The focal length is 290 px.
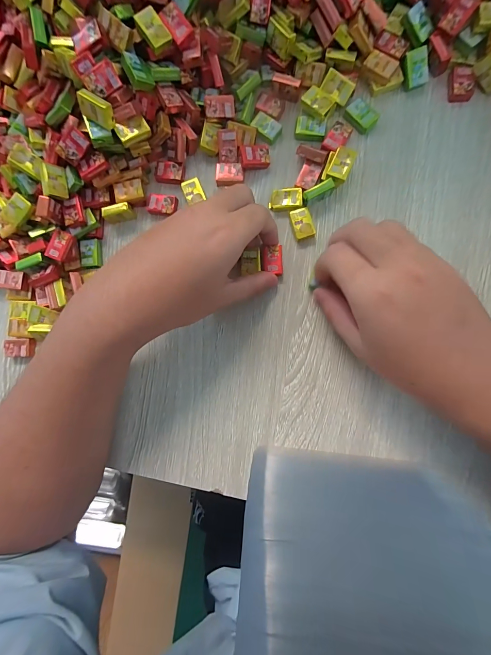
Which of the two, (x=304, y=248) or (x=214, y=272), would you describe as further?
(x=304, y=248)

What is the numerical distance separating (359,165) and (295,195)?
0.063m

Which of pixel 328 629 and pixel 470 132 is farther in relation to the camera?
pixel 470 132

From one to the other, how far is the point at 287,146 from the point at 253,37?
0.088 meters

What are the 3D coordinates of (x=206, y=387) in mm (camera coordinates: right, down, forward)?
(-35, 53, 259)

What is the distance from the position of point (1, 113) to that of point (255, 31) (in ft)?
0.794

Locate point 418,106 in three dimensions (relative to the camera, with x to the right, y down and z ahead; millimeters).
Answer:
(150, -191, 250)

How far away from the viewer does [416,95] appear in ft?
0.819

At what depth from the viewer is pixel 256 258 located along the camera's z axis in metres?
0.251

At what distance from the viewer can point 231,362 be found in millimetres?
257

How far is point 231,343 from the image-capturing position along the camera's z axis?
258 millimetres

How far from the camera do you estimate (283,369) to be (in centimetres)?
25.1

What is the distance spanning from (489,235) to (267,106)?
217 millimetres

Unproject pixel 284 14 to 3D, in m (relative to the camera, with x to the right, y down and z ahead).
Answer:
(0.032, -0.254, 0.235)

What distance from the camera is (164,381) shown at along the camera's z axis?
0.264 meters

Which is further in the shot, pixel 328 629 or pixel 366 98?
pixel 366 98

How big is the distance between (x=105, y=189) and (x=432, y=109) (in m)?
0.294

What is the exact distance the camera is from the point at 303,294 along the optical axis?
25.2 cm

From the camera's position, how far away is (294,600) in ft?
0.686

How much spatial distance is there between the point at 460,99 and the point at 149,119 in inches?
10.32

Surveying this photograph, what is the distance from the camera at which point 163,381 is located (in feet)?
0.865
